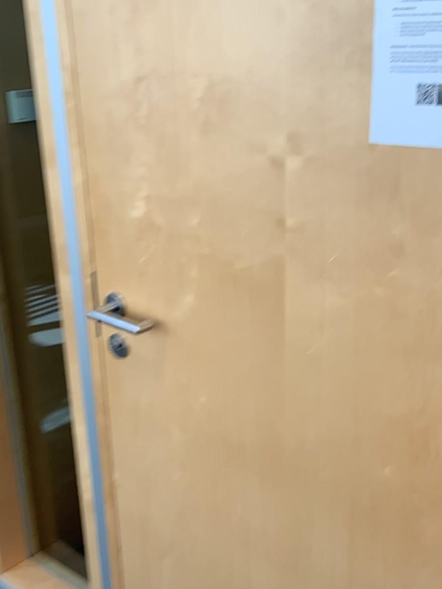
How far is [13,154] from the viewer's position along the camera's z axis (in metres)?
2.12

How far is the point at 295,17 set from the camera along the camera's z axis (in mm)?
1153

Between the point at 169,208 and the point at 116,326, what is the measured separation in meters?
0.32

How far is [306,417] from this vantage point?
1.35 meters

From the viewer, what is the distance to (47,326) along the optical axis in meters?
2.31

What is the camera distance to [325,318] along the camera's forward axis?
127 centimetres

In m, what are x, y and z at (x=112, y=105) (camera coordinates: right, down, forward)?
(-0.19, -0.34, 1.47)

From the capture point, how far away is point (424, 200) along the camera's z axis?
110 centimetres

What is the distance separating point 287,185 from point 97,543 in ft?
3.44

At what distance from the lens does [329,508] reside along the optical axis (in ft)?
4.51

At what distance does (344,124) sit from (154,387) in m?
0.70

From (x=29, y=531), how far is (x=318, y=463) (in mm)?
1344

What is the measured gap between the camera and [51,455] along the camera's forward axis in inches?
93.2

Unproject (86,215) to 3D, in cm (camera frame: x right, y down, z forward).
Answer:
(-27, -15, 160)

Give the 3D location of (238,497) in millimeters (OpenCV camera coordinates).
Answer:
(33, 384, 1525)

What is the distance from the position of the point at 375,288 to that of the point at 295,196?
0.19m

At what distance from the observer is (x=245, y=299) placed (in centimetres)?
138
